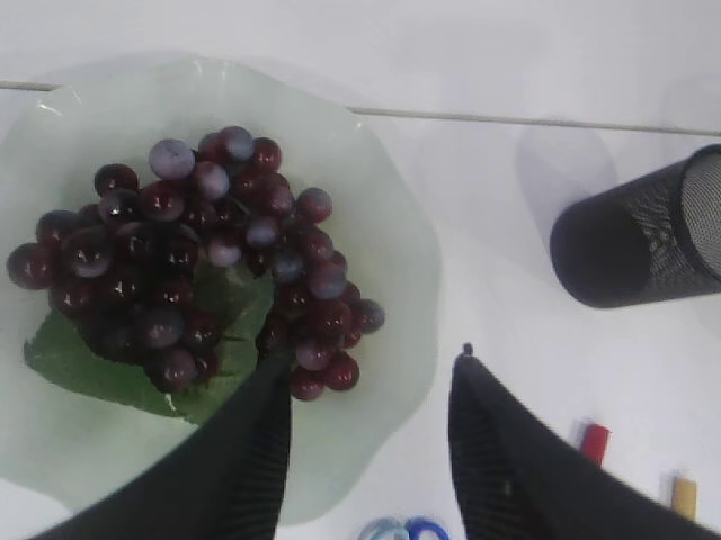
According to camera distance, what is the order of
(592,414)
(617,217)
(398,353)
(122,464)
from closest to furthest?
(122,464)
(398,353)
(617,217)
(592,414)

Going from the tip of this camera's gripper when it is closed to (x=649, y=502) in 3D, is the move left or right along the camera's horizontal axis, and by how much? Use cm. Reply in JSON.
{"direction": "right", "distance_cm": 3.4}

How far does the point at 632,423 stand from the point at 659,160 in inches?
7.84

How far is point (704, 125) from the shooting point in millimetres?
453

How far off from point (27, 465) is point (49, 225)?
92 millimetres

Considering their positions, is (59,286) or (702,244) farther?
(702,244)

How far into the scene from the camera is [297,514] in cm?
24.1

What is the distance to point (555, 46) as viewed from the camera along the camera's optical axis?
1.360ft

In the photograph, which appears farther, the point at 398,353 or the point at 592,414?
the point at 592,414

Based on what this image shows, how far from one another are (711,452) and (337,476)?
29.0 cm

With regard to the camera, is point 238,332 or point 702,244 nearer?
point 238,332

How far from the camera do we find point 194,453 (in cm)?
8.1

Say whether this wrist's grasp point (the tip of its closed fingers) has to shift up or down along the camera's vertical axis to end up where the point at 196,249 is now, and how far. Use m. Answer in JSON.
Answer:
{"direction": "up", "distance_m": 0.033}

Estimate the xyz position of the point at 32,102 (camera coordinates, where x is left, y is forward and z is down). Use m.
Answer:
(0.165, 0.280, -0.074)

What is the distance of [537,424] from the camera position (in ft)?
0.296

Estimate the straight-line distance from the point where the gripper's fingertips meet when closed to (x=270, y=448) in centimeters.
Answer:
2.9

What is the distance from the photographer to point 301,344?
0.263 m

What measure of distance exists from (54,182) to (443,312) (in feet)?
0.715

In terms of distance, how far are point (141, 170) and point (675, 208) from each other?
26.4cm

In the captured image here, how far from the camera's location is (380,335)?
0.283 meters

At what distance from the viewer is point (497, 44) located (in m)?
0.396

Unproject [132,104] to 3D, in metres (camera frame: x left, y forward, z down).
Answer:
(0.104, 0.255, -0.067)

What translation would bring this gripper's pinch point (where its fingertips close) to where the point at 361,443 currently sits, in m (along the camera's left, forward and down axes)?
(0.002, 0.139, 0.059)

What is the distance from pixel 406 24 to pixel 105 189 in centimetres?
22.8

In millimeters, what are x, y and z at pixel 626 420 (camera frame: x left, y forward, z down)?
(-175, 369, 112)

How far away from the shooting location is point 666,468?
372 millimetres

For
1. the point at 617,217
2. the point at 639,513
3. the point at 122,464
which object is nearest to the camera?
the point at 639,513
